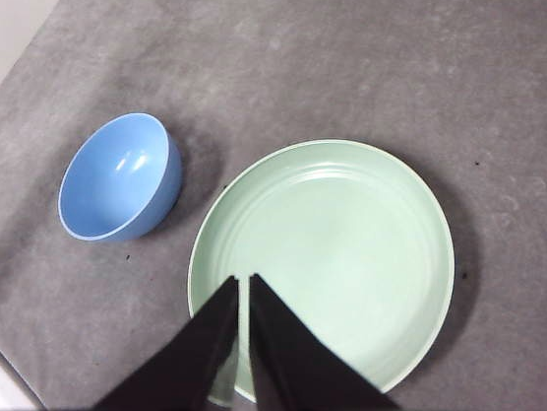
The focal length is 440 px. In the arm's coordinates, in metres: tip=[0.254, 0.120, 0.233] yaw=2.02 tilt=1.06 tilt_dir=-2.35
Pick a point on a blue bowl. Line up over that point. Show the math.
Blue bowl: pixel (121, 183)
Spot straight below the gripper: (416, 398)
Error right in the image ≈ -0.260 m
Error up in the image ≈ 0.225 m
Image right, in the arm's axes = (cos(yaw), sin(yaw)) = (cos(2.02), sin(2.02)) = (-0.434, 0.901)
Image up, in the arm's axes = (-sin(yaw), cos(yaw)) = (-0.901, -0.434)
Move = error right * image right + error up * image up = -0.260 * (-0.434, 0.901) + 0.225 * (-0.901, -0.434) = (-0.090, -0.332) m
Target = tip + move = (0.254, 0.120) + (-0.090, -0.332) = (0.164, -0.212) m
Distance to move = sqrt((-0.090)^2 + (-0.332)^2) = 0.344 m
Lined up already (within 0.02 m)? 0.344 >= 0.02, so no
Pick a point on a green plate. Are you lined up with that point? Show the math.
Green plate: pixel (334, 219)
Spot straight below the gripper: (416, 398)
Error right in the image ≈ -0.033 m
Error up in the image ≈ 0.126 m
Image right, in the arm's axes = (cos(yaw), sin(yaw)) = (cos(2.02), sin(2.02)) = (-0.434, 0.901)
Image up, in the arm's axes = (-sin(yaw), cos(yaw)) = (-0.901, -0.434)
Move = error right * image right + error up * image up = -0.033 * (-0.434, 0.901) + 0.126 * (-0.901, -0.434) = (-0.099, -0.084) m
Target = tip + move = (0.254, 0.120) + (-0.099, -0.084) = (0.155, 0.036) m
Distance to move = sqrt((-0.099)^2 + (-0.084)^2) = 0.130 m
Lined up (within 0.02 m)? 0.130 >= 0.02, so no
